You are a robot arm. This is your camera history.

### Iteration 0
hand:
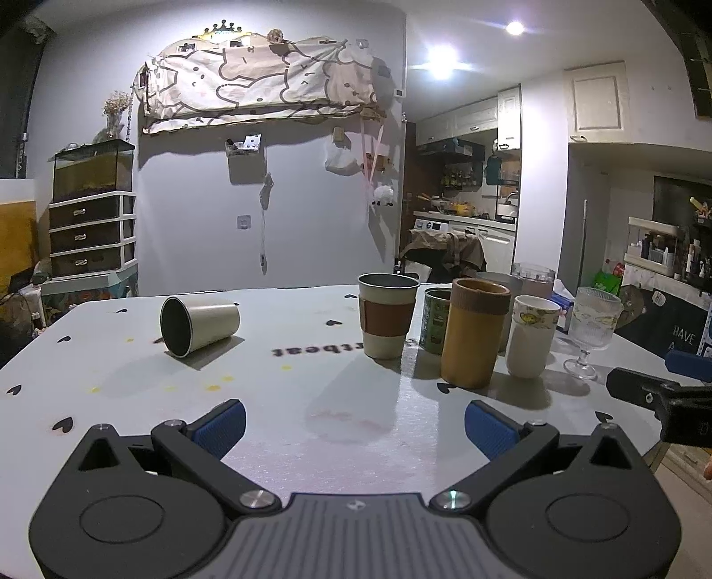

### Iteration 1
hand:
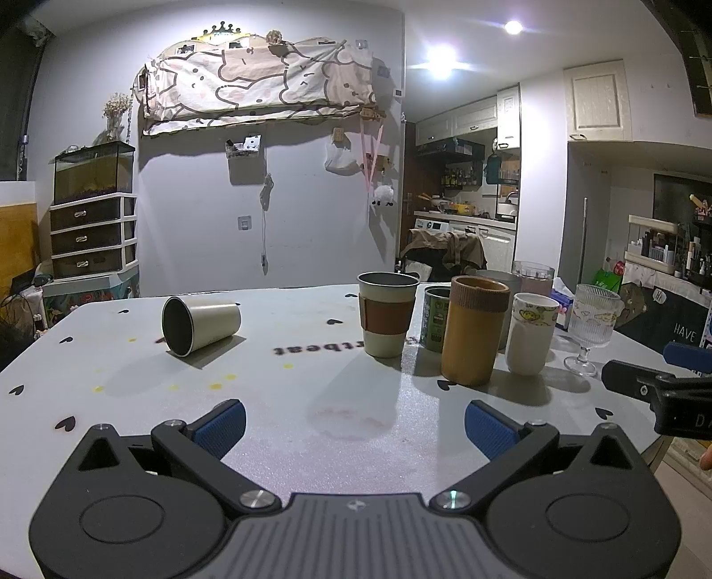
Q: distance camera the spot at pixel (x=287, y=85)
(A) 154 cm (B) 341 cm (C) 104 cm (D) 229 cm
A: C
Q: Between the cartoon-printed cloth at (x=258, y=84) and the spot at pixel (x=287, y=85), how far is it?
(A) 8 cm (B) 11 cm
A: B
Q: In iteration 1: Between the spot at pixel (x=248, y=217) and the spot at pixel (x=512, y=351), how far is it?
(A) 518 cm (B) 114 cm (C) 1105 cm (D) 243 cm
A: B
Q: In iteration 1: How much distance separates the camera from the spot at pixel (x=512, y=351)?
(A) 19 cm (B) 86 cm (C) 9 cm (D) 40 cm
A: D
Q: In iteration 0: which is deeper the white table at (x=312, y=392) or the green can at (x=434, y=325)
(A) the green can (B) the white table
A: A
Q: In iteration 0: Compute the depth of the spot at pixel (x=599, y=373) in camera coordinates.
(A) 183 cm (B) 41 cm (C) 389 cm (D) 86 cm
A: B
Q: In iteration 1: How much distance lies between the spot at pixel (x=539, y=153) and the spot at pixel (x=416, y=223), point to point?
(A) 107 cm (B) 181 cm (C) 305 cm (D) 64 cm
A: B
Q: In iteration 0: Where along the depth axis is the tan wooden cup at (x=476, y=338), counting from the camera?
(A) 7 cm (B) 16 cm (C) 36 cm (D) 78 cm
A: C
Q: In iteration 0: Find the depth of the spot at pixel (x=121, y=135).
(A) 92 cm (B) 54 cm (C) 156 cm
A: A
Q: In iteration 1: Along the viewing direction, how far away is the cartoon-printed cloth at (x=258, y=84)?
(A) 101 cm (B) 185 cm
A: A
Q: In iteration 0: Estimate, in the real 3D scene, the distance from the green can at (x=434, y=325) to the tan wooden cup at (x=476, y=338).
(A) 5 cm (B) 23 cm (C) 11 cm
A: C
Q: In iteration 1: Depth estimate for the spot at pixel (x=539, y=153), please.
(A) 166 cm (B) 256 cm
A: A
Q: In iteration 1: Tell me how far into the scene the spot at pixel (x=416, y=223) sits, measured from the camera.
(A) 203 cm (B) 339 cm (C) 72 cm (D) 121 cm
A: B
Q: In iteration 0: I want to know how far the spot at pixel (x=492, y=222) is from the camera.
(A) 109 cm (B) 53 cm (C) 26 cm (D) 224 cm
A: D
